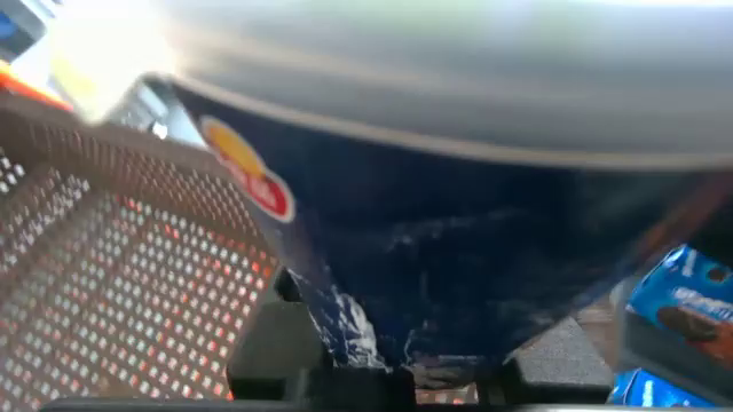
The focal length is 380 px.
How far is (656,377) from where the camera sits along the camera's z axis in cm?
39.5

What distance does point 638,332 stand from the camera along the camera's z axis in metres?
0.455
